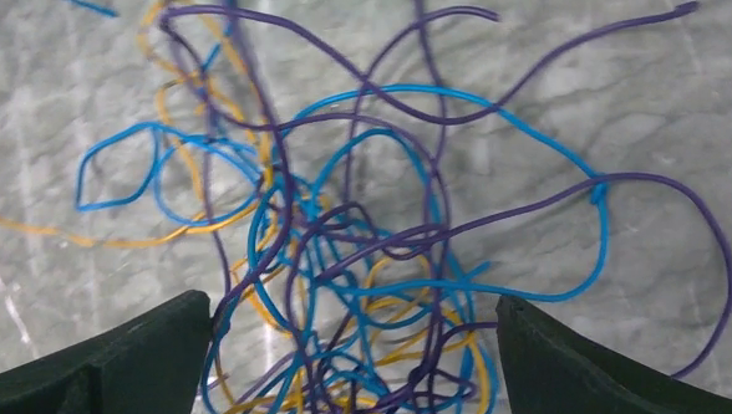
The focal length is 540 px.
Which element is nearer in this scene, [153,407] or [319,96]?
[153,407]

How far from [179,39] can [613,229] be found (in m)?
0.152

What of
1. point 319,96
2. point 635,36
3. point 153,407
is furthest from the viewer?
point 319,96

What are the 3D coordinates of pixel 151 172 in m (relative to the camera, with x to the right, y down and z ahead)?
(-0.079, -0.013, 0.200)

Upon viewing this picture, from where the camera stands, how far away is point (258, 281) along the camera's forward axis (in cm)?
19.8

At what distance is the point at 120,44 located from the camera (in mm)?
191

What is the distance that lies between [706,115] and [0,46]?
0.239m

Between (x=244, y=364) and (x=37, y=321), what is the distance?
0.100m

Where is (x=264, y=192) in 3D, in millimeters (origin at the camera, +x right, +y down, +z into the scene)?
(-35, -5, 189)

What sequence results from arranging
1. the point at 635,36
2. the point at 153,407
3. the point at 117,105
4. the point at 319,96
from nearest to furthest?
1. the point at 153,407
2. the point at 635,36
3. the point at 319,96
4. the point at 117,105

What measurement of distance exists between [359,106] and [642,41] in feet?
0.271

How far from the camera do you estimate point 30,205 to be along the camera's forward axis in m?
0.219

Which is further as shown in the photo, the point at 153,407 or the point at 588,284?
the point at 588,284

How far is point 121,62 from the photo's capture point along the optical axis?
0.631 ft

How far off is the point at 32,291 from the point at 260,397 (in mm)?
110

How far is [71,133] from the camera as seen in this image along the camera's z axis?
20.5 centimetres

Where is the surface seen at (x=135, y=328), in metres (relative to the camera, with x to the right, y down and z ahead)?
(-0.047, 0.025, 0.109)

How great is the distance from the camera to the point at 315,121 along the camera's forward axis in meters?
0.178

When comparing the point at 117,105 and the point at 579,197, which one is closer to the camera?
the point at 579,197

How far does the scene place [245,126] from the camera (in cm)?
18.6

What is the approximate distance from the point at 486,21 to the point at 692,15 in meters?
0.054

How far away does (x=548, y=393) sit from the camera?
0.103 meters

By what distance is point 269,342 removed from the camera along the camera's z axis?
0.669ft
